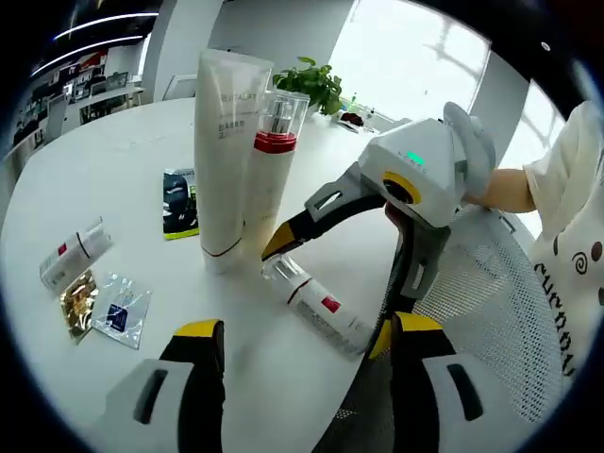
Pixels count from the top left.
distance between the spot at <334, 133> and the spot at <185, 316> (centimetres) ... 86.9
camera depth of the spot at <356, 259> (centimetres) ... 26.0
d(the spot at <150, 327>, the spot at <356, 259>) (centimetres) ... 25.1
estimated depth of the spot at <360, 304> (centimetres) ... 20.6
which nearer the spot at <334, 133> or the spot at <172, 327> ... spot at <172, 327>
